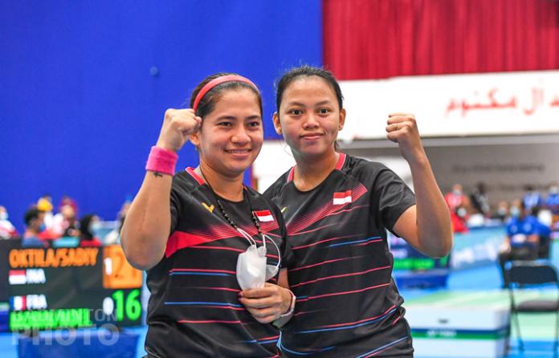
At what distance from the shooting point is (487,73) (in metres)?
19.9

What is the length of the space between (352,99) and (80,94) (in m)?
7.13

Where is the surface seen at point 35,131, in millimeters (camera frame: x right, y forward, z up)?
(-6552, 21297, 1284)

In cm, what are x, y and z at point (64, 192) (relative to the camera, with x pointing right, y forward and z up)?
(-579, 2134, -36)

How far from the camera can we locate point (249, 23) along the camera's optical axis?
64.0 feet

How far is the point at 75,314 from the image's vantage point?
6.07m

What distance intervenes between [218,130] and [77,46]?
19.6 m

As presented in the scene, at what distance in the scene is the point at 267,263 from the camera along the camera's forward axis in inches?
83.2

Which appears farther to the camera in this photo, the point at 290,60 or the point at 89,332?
the point at 290,60

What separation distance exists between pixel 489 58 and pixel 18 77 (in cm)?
1245

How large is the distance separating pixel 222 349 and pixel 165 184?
43 cm

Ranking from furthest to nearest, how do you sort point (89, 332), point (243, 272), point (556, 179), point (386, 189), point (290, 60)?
point (556, 179) → point (290, 60) → point (89, 332) → point (386, 189) → point (243, 272)

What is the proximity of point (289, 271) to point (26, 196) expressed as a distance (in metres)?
20.2

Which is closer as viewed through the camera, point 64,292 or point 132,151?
point 64,292

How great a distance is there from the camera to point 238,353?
6.42 ft

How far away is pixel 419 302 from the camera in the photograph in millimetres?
7785

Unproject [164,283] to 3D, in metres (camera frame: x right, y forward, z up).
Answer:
(-0.28, 1.96, -0.26)

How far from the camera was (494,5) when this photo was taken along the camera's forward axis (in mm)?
20500

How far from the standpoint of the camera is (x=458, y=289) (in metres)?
11.9

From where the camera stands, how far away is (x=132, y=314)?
6.06m

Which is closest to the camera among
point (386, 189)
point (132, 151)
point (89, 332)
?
point (386, 189)

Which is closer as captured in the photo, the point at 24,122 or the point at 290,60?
the point at 290,60

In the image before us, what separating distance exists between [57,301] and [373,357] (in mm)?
4272
